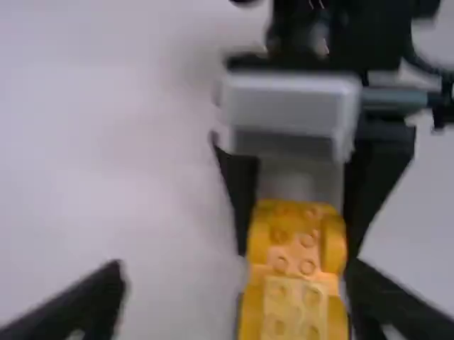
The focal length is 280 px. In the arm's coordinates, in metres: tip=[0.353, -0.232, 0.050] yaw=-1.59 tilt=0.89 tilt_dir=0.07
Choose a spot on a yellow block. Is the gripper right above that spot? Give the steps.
Yellow block: pixel (296, 246)
Where the gripper would land: (246, 281)
Gap right in the picture ~ 0.028 m
Gap up in the picture ~ 0.018 m
Picture right, in the arm's axes = (cos(yaw), sin(yaw)) = (cos(-1.59), sin(-1.59)) = (-0.019, -1.000)
Picture up, in the arm's axes = (-sin(yaw), cos(yaw)) = (1.000, -0.019)
Move = gap right * picture right + gap up * picture up = 0.028 * (-0.019, -1.000) + 0.018 * (1.000, -0.019) = (0.017, -0.028) m
Goal = tip + move = (0.353, -0.232) + (0.017, -0.028) = (0.370, -0.260) m
Distance to move = sqrt(0.017**2 + (-0.028)**2) = 0.033 m
Lined up (within 0.02 m)? 0.033 >= 0.02, so no
